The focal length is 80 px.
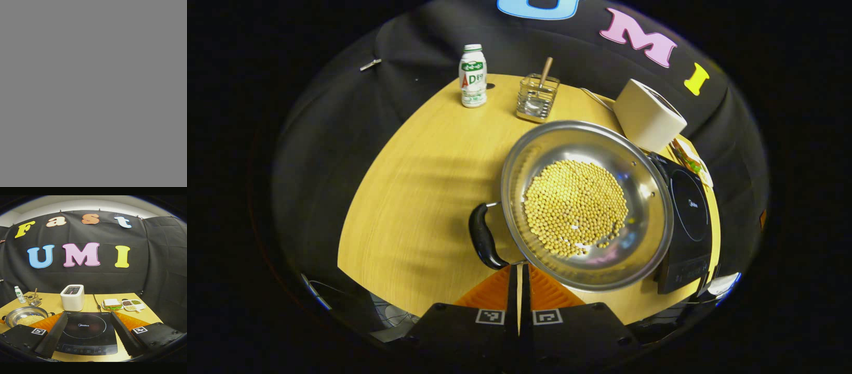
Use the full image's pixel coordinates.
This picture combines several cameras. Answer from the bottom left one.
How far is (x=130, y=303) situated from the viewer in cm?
55.2

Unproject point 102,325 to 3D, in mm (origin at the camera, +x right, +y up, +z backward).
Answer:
(47, -225, -313)

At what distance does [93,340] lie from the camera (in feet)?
0.72

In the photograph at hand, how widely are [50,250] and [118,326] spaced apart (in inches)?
37.65

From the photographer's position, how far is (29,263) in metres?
0.76

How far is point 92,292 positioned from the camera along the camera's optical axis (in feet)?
2.92

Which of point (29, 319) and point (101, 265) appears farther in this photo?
point (101, 265)

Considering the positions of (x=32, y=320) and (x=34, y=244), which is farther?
(x=34, y=244)

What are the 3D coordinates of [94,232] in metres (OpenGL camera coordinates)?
(0.024, 0.576, -0.720)

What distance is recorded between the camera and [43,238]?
0.70 m

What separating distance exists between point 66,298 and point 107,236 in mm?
772

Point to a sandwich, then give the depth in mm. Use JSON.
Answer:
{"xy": [111, 303], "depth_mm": 500}

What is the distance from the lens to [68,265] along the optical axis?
0.81m

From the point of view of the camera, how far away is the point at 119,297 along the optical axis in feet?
2.23

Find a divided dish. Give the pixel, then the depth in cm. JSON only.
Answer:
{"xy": [132, 304], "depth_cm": 52.2}

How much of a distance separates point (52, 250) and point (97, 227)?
56.1 centimetres

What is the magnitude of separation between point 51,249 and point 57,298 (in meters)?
0.60

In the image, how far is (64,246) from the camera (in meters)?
0.75
